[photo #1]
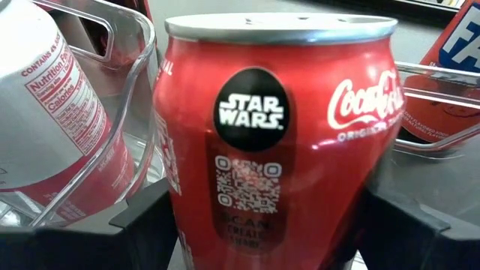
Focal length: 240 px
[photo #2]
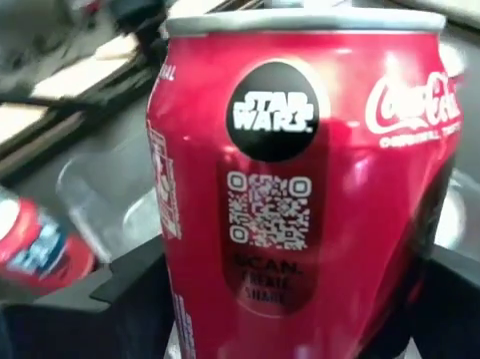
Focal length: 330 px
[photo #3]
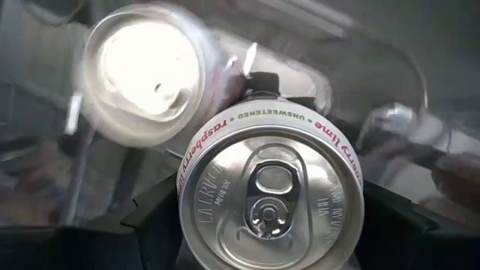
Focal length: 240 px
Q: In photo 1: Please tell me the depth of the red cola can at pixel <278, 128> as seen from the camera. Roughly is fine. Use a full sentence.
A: The red cola can at pixel <278, 128> sits 0.06m from the camera.
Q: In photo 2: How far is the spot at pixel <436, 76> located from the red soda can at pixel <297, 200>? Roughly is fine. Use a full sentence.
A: Between the spot at pixel <436, 76> and the red soda can at pixel <297, 200>, the distance is 0.04m.
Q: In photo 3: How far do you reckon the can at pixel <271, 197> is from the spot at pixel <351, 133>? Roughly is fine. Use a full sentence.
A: The direct distance between the can at pixel <271, 197> and the spot at pixel <351, 133> works out to 0.18m.
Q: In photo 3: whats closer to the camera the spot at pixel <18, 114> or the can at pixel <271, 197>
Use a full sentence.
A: Of the spot at pixel <18, 114> and the can at pixel <271, 197>, the camera is closer to the can at pixel <271, 197>.
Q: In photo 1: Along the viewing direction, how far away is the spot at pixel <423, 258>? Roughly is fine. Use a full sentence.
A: The range from the camera to the spot at pixel <423, 258> is 0.06m.
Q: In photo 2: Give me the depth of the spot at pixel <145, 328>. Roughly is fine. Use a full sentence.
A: The distance between the camera and the spot at pixel <145, 328> comes out to 0.07m.
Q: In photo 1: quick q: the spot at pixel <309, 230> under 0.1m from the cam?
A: yes
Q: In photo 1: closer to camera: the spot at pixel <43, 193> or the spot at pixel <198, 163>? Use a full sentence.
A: Of the two, the spot at pixel <43, 193> and the spot at pixel <198, 163>, the one nearest the camera is the spot at pixel <198, 163>.
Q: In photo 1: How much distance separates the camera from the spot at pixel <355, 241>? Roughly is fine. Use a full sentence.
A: The distance between the camera and the spot at pixel <355, 241> comes out to 0.08m.
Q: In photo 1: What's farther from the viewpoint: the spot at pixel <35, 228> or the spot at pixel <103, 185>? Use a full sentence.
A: Of the spot at pixel <35, 228> and the spot at pixel <103, 185>, the one sitting further away is the spot at pixel <103, 185>.
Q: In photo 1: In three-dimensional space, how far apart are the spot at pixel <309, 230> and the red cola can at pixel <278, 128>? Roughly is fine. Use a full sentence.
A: A string stretched from the spot at pixel <309, 230> to the red cola can at pixel <278, 128> would measure 0.03m.
